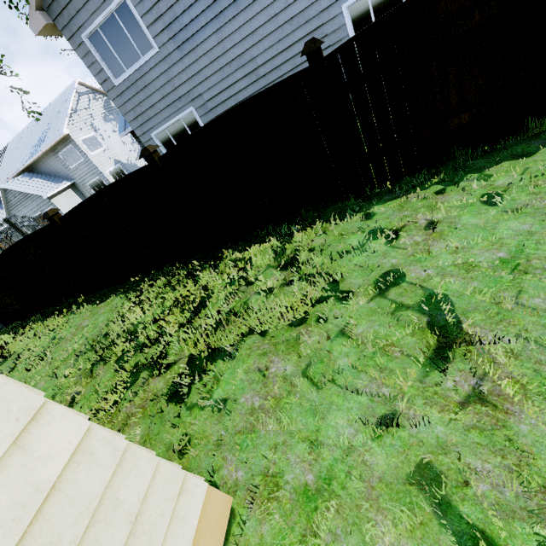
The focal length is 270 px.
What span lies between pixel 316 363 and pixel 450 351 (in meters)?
1.11

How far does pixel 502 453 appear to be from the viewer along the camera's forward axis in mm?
1584

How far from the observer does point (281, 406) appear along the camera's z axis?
8.06ft

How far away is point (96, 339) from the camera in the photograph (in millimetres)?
5355

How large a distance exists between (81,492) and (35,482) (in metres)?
0.22

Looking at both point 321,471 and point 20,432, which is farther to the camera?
point 321,471

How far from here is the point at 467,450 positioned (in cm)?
166

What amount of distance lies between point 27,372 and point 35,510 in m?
6.16

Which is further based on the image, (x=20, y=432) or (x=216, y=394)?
(x=216, y=394)

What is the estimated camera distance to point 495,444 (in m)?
1.62

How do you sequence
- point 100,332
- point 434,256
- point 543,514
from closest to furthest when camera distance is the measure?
point 543,514 → point 434,256 → point 100,332

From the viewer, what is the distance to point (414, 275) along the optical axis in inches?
112

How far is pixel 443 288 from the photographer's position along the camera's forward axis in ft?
8.41

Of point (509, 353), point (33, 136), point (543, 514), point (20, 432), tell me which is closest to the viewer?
point (20, 432)

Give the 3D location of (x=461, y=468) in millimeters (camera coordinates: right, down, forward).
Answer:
(1119, 1160, 1617)

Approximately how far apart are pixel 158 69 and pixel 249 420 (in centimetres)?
1025

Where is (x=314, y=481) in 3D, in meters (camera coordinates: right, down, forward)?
(0.29, 1.47, 1.92)

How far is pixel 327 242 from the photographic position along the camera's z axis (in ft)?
13.3

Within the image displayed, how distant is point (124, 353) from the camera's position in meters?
4.46

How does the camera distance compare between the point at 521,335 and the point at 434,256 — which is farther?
the point at 434,256

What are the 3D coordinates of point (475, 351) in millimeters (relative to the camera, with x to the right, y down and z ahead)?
(1464, 564, 1973)

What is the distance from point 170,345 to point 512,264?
4.12 metres

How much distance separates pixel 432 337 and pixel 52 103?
36.1 meters
